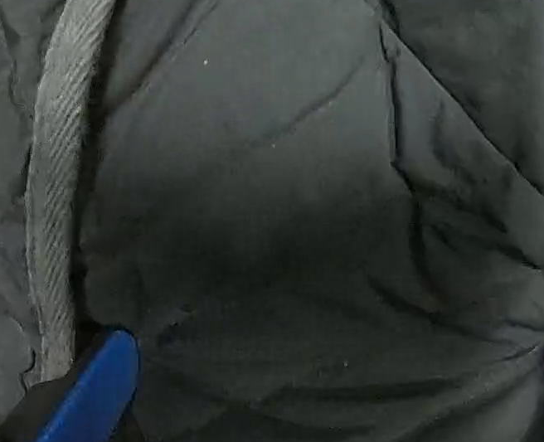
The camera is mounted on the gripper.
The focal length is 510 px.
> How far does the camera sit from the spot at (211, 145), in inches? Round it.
From the viewpoint of this photo, the spot at (211, 145) is 4 in away.
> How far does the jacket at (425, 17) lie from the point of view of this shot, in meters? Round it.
The distance from the camera to the jacket at (425, 17) is 0.08 m.
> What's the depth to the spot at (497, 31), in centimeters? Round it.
Along the camera's viewing axis, the spot at (497, 31) is 7 cm out.
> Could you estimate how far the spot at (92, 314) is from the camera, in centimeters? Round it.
Measured from the camera, the spot at (92, 314) is 11 cm away.
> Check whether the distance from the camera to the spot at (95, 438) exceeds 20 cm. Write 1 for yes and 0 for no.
0
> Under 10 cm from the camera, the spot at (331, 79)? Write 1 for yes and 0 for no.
1
